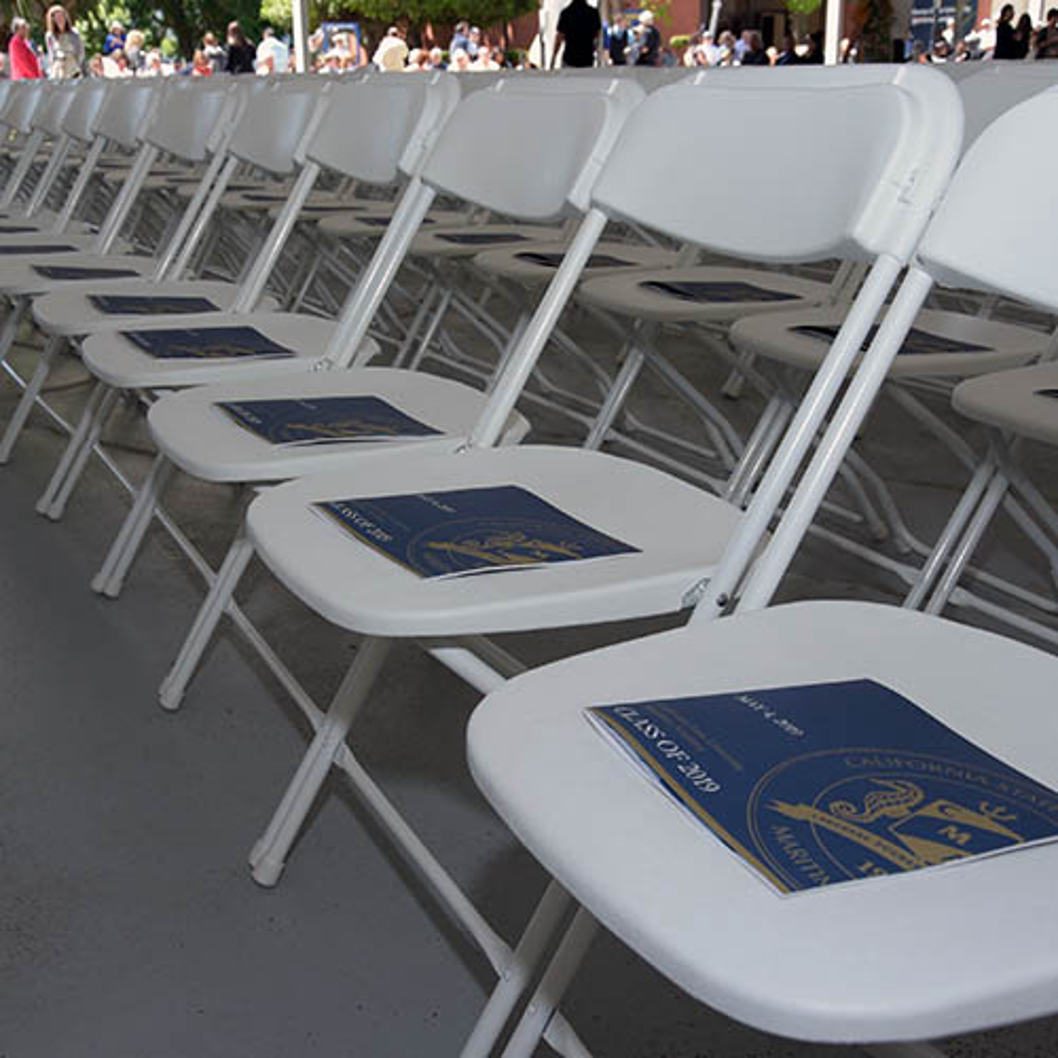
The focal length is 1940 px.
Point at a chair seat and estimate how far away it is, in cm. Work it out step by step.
Position in the image: (498, 593)
Opposite edges: (257, 546), (731, 534)
Apparent size = √((731 - 257)² + (546 - 534)²) = 474 px
Actual size ≈ 37.3 cm
Depth = focal length · actual size / apparent size = 1940 · 37.3 / 474 = 152.7 cm
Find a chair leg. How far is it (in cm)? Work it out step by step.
Position in the image: (316, 762)
Opposite edges: (257, 881), (379, 640)
Apparent size = √((379 - 257)² + (881 - 640)²) = 270 px
Actual size ≈ 24.9 cm
Depth = focal length · actual size / apparent size = 1940 · 24.9 / 270 = 178.9 cm
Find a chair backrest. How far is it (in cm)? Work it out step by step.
Position in the image: (790, 159)
Opposite edges: (599, 180), (959, 138)
Apparent size = √((959 - 599)² + (180 - 138)²) = 362 px
Actual size ≈ 31.1 cm
Depth = focal length · actual size / apparent size = 1940 · 31.1 / 362 = 166.7 cm
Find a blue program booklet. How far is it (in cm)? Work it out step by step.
Position in the image: (472, 532)
Opposite edges: (316, 506), (637, 549)
Apparent size = √((637 - 316)² + (549 - 506)²) = 324 px
Actual size ≈ 26.4 cm
Depth = focal length · actual size / apparent size = 1940 · 26.4 / 324 = 158.1 cm
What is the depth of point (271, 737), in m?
2.06
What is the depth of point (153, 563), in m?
2.56
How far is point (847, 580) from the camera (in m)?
2.53
